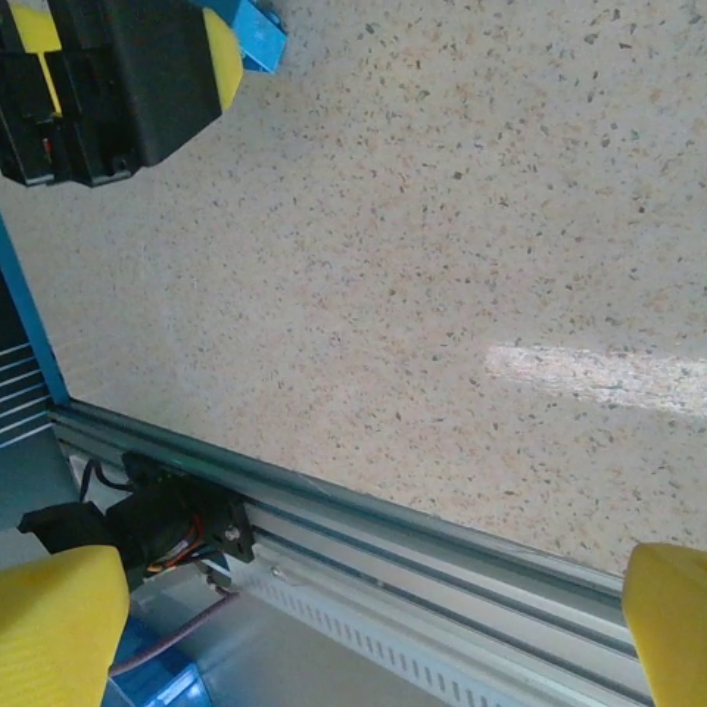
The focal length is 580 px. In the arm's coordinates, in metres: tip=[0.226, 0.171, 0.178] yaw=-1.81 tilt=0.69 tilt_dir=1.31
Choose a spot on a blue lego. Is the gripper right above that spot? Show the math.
Blue lego: pixel (252, 37)
Where the gripper would land: (666, 296)
Error right in the image ≈ -0.188 m
Error up in the image ≈ 0.093 m
Image right, in the arm's axes = (cos(yaw), sin(yaw)) = (cos(-1.81), sin(-1.81)) = (-0.237, -0.972)
Image up, in the arm's axes = (-sin(yaw), cos(yaw)) = (0.972, -0.237)
Move = error right × image right + error up × image up = -0.188 × (-0.237, -0.972) + 0.093 × (0.972, -0.237) = (0.135, 0.161) m
Goal = tip + move = (0.226, 0.171) + (0.135, 0.161) = (0.361, 0.332) m
Length of the move = √(0.135² + 0.161²) = 0.210 m
Lined up (within 0.02 m)? 0.210 ≥ 0.02, so no
